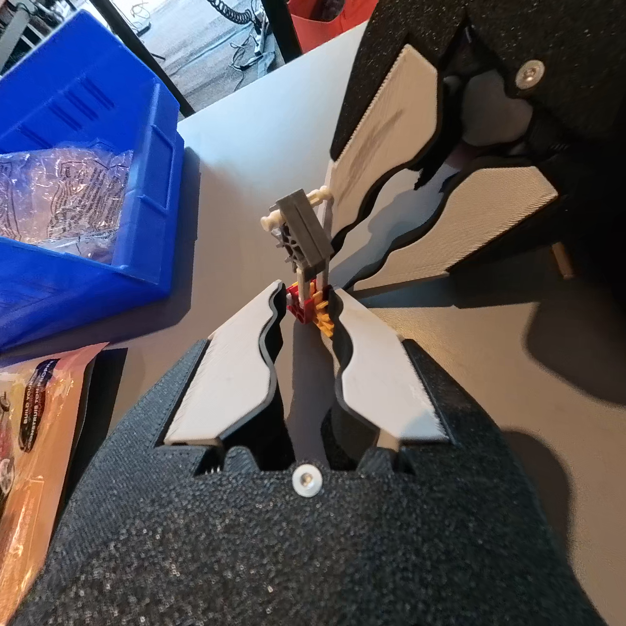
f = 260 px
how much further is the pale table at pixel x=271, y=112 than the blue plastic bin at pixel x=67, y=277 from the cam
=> 8.3 cm.
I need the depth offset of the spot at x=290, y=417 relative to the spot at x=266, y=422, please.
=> 7.9 cm.
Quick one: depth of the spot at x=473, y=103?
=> 9.3 cm.
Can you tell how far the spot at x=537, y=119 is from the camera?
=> 7.7 cm.
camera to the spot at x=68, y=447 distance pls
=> 17.6 cm.
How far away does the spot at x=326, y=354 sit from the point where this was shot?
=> 15.4 cm.
